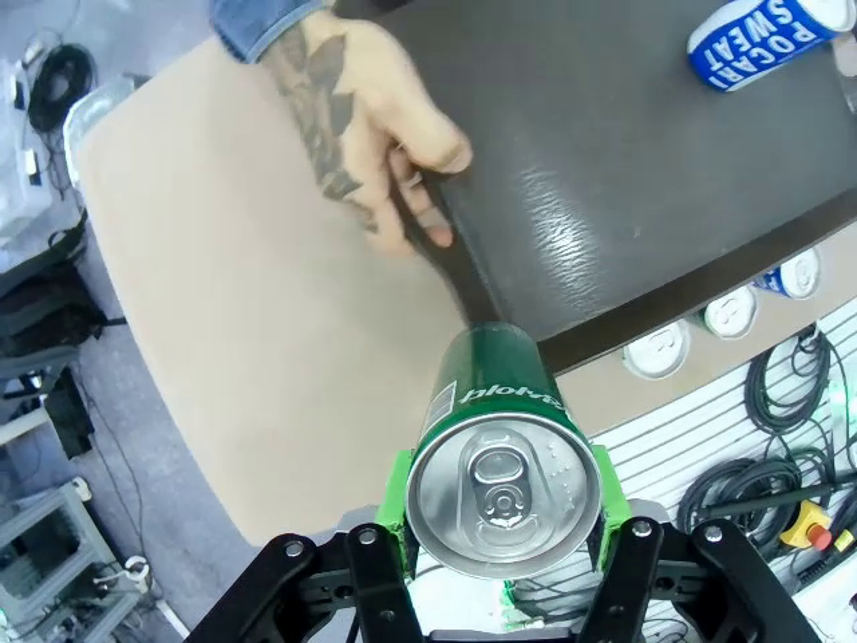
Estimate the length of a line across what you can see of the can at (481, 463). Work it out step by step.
Physical size ≈ 4.4 cm
Edge pixels: (406, 503), (570, 416)
Size in pixels = √((570 - 406)² + (503 - 416)²) = 186 px
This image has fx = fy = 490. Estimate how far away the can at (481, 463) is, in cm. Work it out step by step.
Depth = focal length × physical size / size in pixels = 490 × 4.4 / 186 = 11.6 cm
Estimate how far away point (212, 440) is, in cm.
55.2
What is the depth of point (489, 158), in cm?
31.2
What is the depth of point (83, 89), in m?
1.356
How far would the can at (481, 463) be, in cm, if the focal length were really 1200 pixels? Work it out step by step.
Depth = focal length × physical size / size in pixels = 1200 × 4.4 / 186 = 28.4 cm
